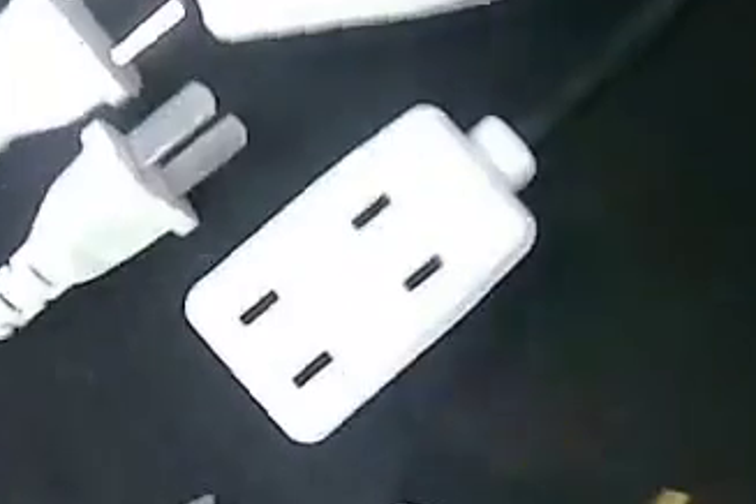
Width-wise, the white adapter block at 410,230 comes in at 1.1 inches.
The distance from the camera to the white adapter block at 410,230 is 6.0 inches.
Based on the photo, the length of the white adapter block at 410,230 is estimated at 2.2 inches.
